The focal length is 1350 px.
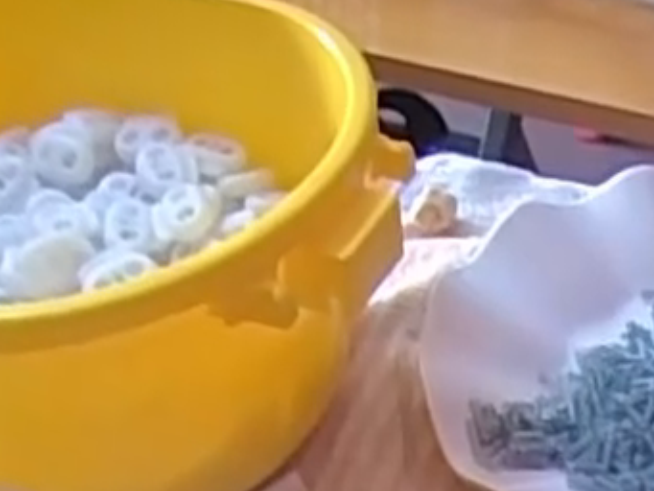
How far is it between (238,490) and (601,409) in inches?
4.27

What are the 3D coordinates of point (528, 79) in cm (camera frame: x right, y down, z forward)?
(8.7, -7.1, 58.1)

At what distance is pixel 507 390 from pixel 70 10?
188 millimetres

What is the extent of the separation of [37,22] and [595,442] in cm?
22.9

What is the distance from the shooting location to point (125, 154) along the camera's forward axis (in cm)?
44.6

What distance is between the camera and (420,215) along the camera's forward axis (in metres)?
0.485

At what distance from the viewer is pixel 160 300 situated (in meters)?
0.311

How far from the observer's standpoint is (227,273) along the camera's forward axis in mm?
315

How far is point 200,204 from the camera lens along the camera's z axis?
1.339ft

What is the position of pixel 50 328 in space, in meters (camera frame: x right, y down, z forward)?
(-0.061, 0.019, 0.304)

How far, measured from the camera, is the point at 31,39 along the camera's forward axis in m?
0.466

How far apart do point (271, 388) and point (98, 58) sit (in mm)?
168

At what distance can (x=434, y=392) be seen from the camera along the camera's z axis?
0.388 metres

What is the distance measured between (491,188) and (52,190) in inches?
6.42

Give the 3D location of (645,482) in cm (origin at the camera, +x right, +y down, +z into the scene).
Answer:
(8.9, 6.6, 37.1)

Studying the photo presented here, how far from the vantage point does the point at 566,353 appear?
1.391ft

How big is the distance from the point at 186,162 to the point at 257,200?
0.027 m

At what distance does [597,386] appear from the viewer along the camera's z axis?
15.86 inches
